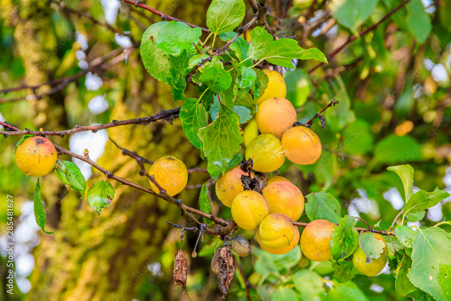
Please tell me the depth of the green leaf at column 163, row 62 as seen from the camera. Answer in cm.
28.8cm or so.
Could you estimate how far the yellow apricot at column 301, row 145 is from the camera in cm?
29.5cm or so.
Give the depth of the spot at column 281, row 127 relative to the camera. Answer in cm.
31.2cm, roughly.
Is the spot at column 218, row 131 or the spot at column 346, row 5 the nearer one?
The spot at column 218, row 131, I think.
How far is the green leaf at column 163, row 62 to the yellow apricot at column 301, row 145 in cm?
I get 11.5cm.
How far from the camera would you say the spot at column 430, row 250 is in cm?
Estimated at 27.0cm.
